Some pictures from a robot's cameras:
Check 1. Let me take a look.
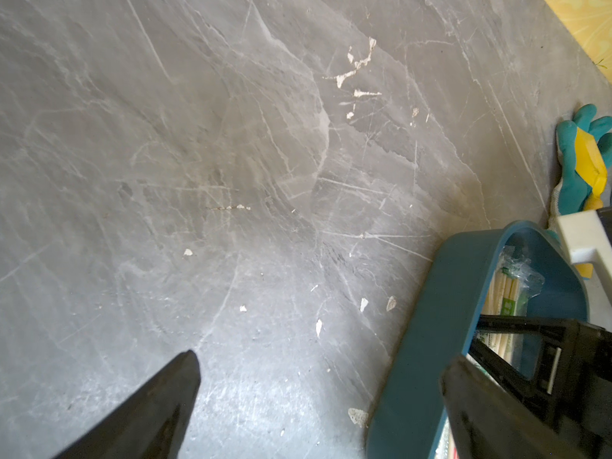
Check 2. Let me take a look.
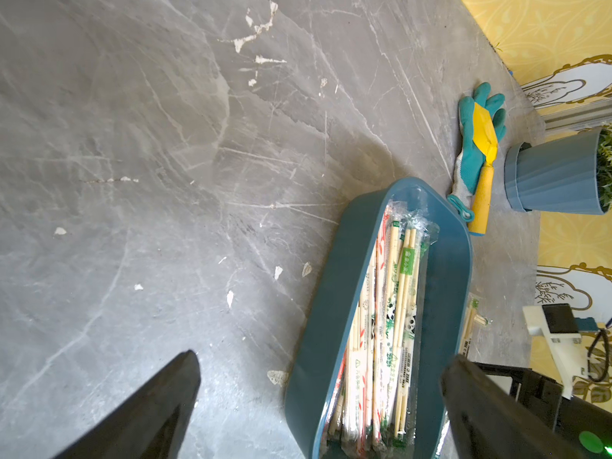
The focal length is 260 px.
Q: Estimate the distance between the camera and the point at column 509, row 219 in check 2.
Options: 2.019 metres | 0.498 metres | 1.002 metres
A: 0.498 metres
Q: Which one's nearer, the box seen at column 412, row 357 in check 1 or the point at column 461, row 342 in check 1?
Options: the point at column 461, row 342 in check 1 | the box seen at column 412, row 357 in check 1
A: the point at column 461, row 342 in check 1
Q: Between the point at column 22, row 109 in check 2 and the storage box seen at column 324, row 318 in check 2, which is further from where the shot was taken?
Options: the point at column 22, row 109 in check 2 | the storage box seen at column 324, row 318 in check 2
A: the storage box seen at column 324, row 318 in check 2
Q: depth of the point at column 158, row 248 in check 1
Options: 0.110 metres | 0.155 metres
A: 0.155 metres
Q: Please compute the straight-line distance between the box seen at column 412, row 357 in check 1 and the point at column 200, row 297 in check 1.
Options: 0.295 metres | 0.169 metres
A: 0.169 metres
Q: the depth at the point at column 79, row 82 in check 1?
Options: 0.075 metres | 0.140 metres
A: 0.140 metres
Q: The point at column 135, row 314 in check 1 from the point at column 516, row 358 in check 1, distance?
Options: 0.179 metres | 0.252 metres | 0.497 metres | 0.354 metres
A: 0.354 metres
